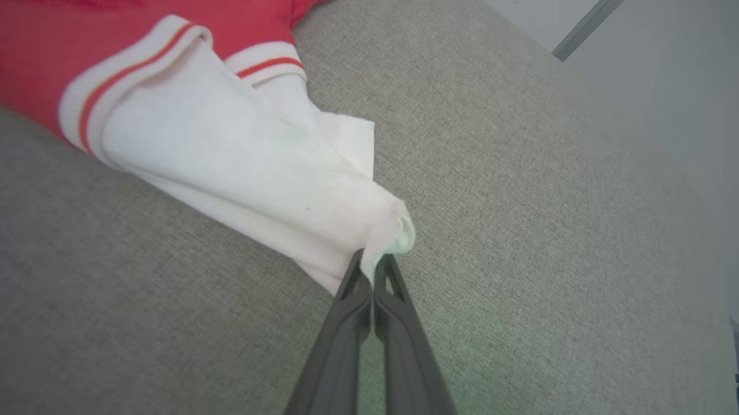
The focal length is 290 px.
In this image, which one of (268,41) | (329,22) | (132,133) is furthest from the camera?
(329,22)

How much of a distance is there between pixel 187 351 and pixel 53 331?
44mm

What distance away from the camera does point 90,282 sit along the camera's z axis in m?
0.096

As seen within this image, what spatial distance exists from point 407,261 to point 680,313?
0.210 metres

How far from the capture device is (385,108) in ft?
0.516

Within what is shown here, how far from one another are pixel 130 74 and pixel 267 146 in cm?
4.6

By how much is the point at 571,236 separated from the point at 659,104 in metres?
0.510

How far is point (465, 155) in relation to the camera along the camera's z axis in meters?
0.164

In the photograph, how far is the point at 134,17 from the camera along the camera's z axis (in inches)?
3.78

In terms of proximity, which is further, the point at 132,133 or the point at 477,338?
the point at 477,338

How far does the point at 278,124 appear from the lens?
100 mm

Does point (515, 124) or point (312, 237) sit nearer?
point (312, 237)

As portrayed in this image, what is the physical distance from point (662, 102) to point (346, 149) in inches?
24.72

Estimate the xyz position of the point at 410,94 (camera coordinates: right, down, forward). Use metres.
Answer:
(0.025, -0.066, 0.167)

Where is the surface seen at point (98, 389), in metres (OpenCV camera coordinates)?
(-0.088, 0.060, 0.088)

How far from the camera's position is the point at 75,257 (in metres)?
0.097

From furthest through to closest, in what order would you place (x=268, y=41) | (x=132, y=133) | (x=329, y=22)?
1. (x=329, y=22)
2. (x=268, y=41)
3. (x=132, y=133)

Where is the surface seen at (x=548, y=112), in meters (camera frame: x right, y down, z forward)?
(0.139, -0.072, 0.215)

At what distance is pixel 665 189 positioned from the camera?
248 mm

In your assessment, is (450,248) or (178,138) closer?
(178,138)

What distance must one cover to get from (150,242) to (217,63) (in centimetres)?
7.1

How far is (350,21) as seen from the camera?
175mm

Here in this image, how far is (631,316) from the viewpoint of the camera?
164 millimetres
